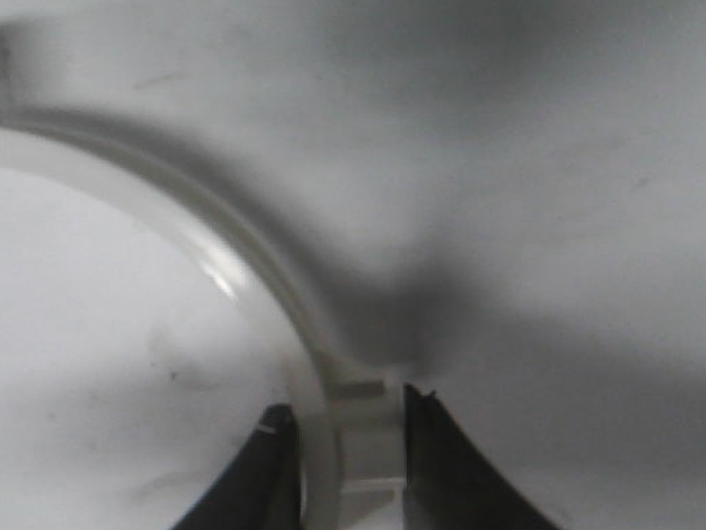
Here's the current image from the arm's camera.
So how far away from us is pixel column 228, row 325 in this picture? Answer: 0.14 m
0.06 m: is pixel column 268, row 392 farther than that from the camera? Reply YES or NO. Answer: YES
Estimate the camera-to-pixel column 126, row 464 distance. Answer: 0.15 m
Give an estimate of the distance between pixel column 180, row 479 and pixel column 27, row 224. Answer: 0.06 m
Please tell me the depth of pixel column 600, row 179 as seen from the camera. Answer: 0.13 m
